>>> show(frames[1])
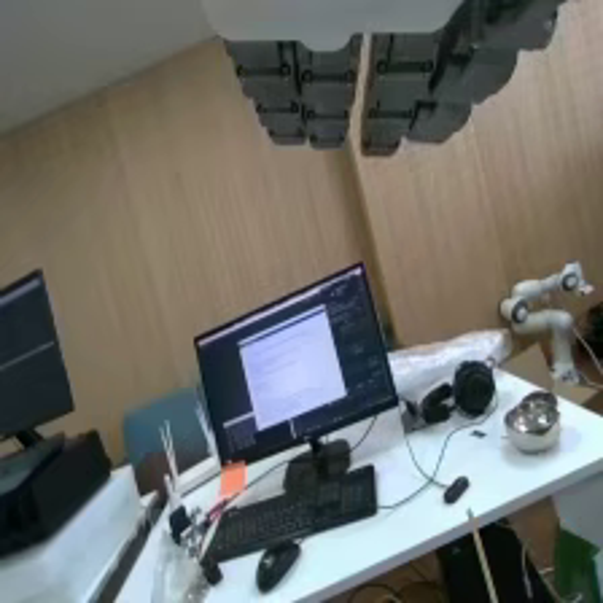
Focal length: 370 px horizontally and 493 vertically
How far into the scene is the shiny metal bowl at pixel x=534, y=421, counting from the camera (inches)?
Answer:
Roughly 31.6 inches.
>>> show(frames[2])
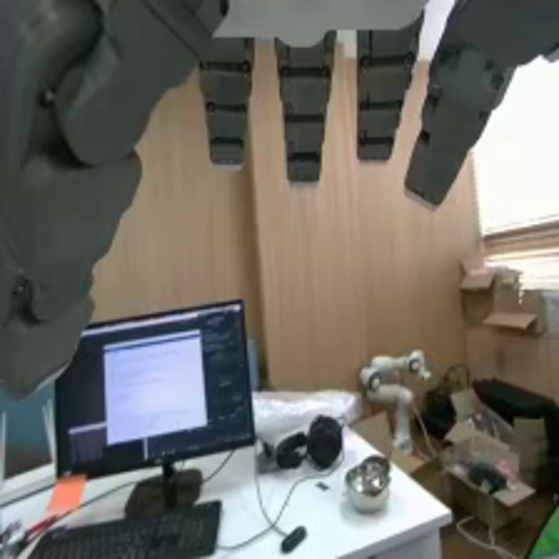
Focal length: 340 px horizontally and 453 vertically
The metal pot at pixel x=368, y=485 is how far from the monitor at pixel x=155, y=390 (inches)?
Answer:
Roughly 23.7 inches.
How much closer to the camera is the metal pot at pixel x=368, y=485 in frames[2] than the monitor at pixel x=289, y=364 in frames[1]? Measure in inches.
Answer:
10.0 inches.
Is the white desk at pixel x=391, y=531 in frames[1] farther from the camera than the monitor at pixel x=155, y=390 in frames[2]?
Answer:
No.
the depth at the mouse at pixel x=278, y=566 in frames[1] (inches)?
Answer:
Roughly 29.7 inches.
